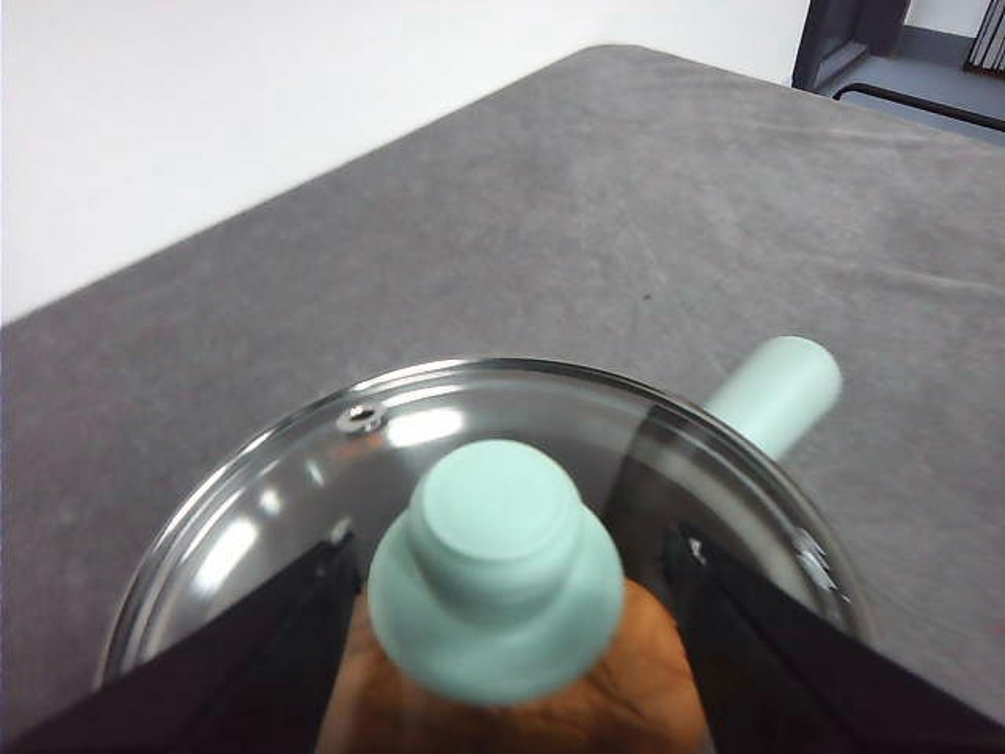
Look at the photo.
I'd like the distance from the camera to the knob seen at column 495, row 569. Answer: 11.6 centimeters
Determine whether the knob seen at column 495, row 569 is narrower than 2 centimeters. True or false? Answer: false
